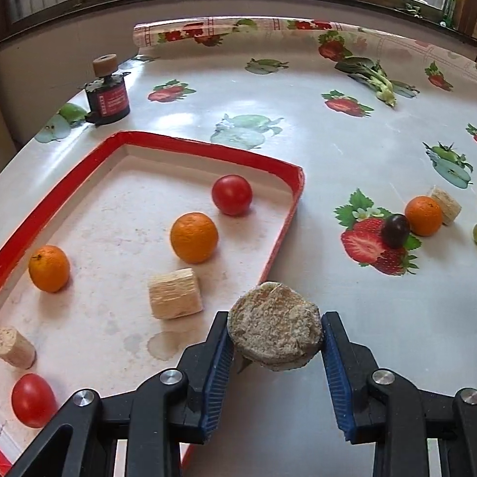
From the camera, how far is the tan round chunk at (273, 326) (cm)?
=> 10.5cm
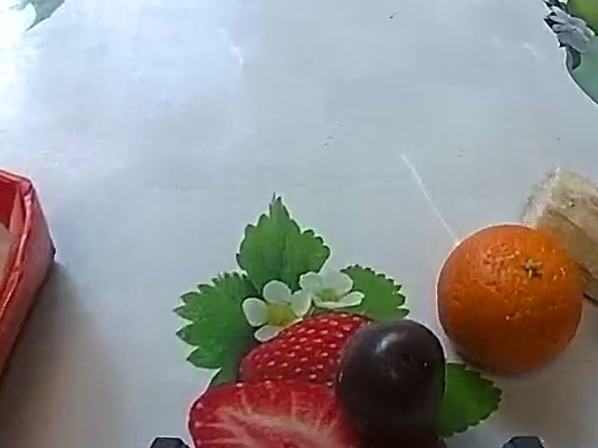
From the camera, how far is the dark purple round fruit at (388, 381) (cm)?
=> 14.5cm
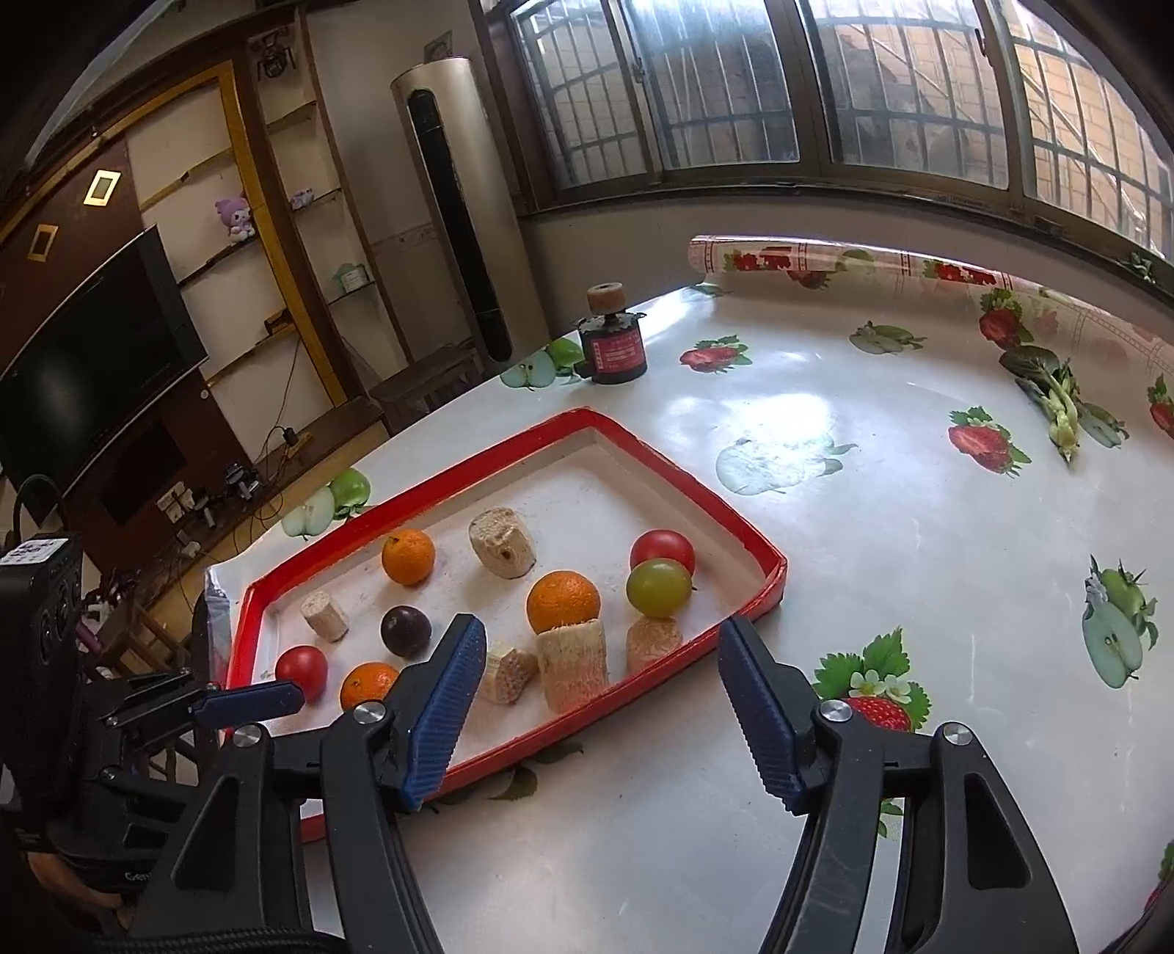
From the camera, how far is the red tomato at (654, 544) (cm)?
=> 21.2cm
